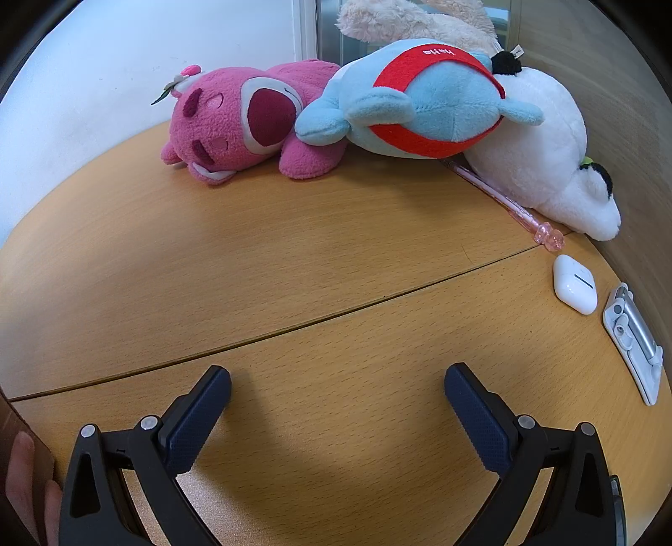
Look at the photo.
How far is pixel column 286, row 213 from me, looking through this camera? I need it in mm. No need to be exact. 184
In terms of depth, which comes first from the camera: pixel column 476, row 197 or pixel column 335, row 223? pixel column 335, row 223
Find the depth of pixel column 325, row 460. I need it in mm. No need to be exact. 90
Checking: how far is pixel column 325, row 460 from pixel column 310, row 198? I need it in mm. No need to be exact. 177
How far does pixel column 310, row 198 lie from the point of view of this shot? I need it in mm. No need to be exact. 195
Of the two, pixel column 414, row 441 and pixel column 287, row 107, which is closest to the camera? pixel column 414, row 441
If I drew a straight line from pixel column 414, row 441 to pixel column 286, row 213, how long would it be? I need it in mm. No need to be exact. 168
